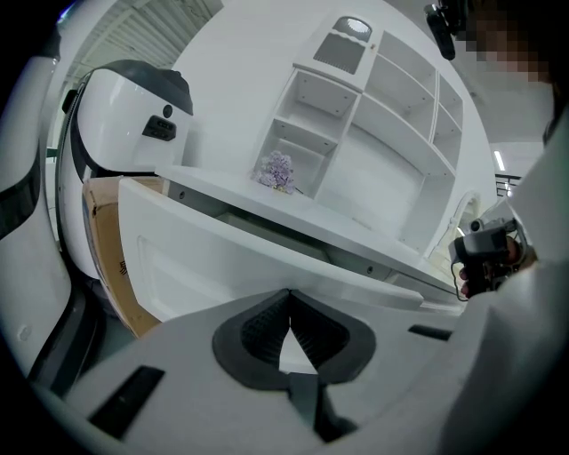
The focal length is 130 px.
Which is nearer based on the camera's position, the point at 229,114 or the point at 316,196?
the point at 316,196

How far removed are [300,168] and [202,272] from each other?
2.266 ft

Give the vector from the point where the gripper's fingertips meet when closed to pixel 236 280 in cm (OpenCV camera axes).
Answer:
(-5.4, -0.3, 0.3)

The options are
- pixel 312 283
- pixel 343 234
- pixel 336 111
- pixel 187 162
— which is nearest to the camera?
pixel 312 283

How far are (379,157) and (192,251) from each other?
0.923 m

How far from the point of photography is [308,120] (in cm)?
61.3

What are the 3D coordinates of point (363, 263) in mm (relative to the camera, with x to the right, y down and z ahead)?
(151, 76, 238)

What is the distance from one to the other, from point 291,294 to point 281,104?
1.944 ft

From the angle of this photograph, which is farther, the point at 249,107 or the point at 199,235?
the point at 249,107

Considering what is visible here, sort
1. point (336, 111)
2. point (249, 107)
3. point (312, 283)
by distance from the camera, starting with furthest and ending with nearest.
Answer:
point (249, 107)
point (336, 111)
point (312, 283)

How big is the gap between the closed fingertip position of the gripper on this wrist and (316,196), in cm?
42.5

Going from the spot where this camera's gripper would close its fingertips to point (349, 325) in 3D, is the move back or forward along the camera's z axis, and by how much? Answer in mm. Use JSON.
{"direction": "back", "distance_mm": 57}

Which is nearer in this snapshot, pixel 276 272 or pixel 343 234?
pixel 276 272

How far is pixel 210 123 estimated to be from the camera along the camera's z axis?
2.080 feet

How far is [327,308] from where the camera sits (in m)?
0.071

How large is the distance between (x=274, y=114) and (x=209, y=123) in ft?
1.723

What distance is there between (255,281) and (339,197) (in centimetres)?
72.0

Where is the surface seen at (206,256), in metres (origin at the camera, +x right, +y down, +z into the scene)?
(-0.075, 0.029, 0.113)

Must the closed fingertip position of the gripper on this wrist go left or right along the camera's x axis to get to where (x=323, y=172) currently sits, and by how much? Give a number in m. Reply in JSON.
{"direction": "right", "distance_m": 0.142}

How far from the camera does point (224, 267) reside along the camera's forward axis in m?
0.113

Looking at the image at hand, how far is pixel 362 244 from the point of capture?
156 millimetres

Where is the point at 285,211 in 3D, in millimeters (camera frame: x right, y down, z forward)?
(-1, -15, 153)

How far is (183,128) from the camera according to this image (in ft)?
1.487

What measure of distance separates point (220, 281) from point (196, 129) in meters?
0.984

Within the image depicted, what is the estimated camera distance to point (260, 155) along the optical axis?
0.466m

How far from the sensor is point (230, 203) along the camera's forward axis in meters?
0.148

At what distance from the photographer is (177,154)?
0.492m
